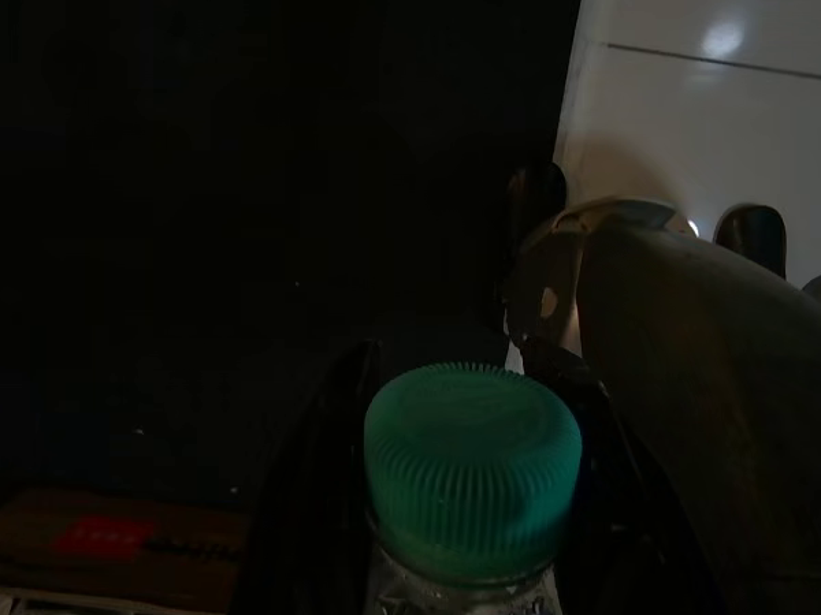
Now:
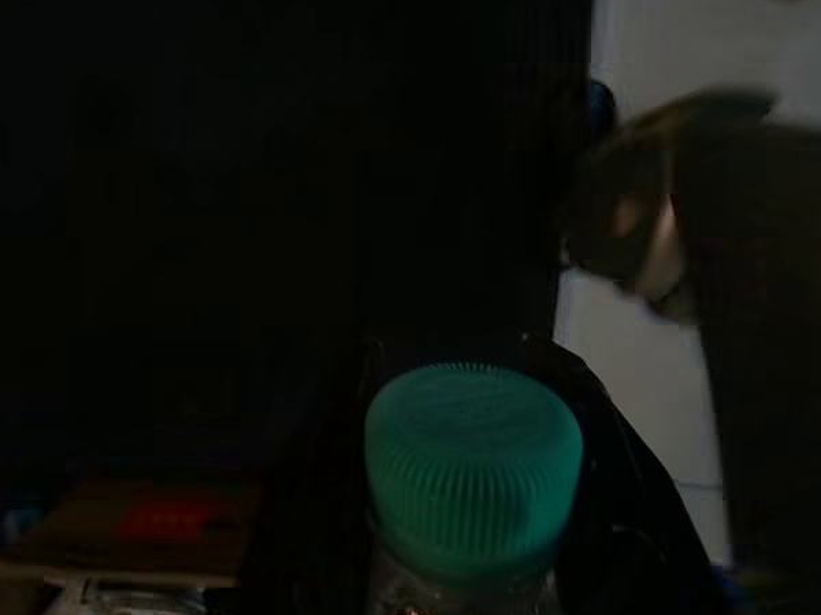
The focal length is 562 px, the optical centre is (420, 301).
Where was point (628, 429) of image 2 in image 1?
on the gripper
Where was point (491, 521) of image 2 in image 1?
on the gripper
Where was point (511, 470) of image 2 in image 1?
on the gripper
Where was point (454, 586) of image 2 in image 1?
on the gripper
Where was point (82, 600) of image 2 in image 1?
out of view
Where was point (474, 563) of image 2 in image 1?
on the gripper
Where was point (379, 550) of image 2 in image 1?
on the gripper
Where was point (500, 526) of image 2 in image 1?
on the gripper
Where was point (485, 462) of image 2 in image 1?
on the gripper
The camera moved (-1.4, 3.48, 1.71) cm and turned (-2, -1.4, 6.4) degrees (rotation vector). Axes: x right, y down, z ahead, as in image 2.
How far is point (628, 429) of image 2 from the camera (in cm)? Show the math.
In image 1: it moves with the camera, so can't triangulate
Depth by eye ≈ 7.5 cm
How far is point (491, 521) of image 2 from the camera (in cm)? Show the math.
In image 1: it moves with the camera, so can't triangulate
Depth by eye ≈ 6.2 cm
